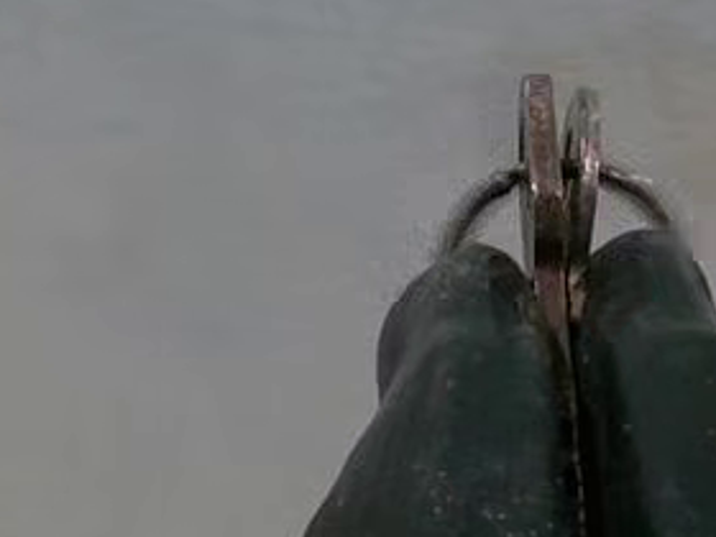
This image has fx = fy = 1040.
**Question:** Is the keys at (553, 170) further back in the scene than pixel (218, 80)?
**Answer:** No.

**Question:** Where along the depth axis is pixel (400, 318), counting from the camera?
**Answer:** Roughly 9.0 centimeters.

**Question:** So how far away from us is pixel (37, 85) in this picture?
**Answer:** Roughly 28.3 centimeters.

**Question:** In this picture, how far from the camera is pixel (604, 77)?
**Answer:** Roughly 21.3 centimeters.

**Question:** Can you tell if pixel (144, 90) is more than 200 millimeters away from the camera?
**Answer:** Yes.

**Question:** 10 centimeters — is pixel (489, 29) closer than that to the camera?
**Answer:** No.

